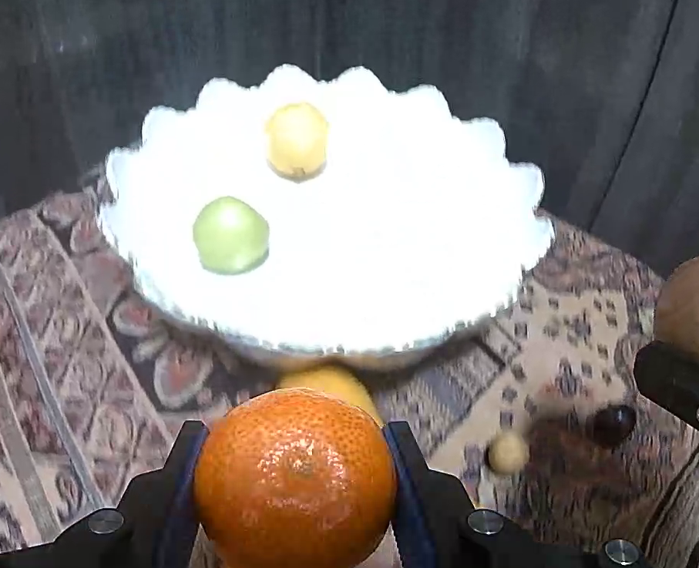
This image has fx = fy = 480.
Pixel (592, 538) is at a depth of 0.203 meters.
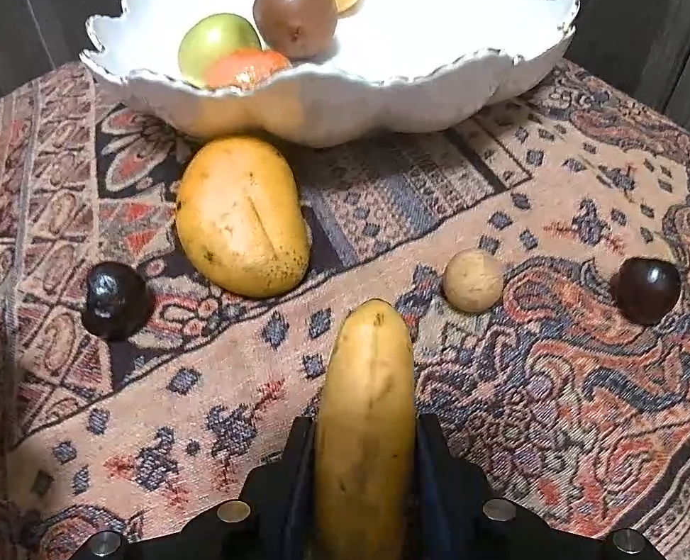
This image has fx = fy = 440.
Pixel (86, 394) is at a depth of 0.142 meters.
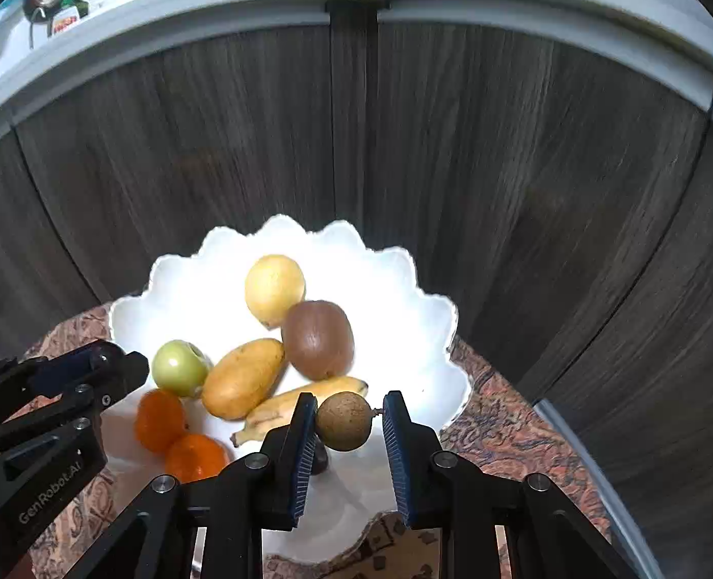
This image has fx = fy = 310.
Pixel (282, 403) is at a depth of 0.203 meters.
